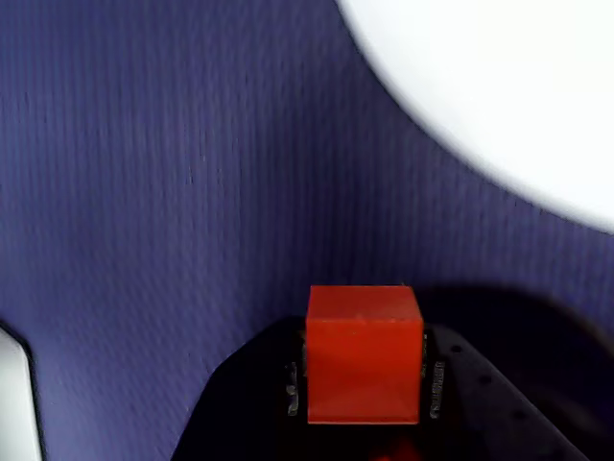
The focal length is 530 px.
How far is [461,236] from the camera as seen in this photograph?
179mm
